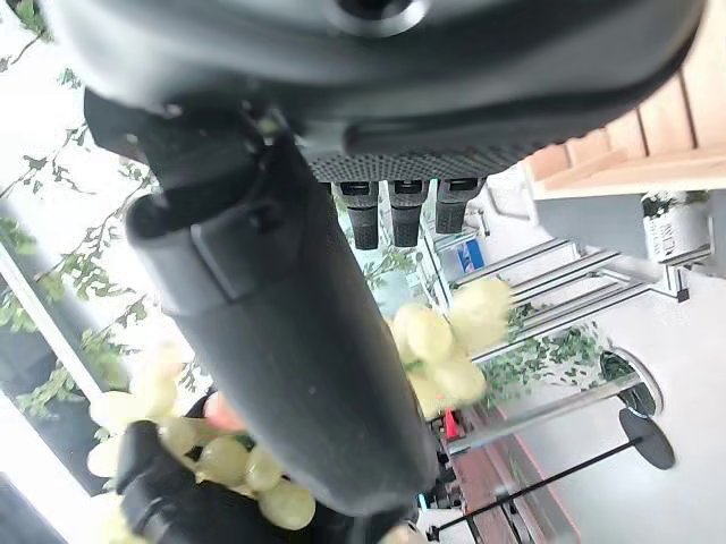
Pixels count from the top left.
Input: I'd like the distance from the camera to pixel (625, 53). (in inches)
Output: about 1.8 in
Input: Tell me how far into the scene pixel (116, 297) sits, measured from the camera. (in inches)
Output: about 38.0 in
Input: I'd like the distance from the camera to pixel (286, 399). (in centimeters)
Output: about 6.4 cm
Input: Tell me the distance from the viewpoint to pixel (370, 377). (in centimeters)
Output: about 7.1 cm
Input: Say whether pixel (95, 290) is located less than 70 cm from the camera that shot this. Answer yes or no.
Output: no
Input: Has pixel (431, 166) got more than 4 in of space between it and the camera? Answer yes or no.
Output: no
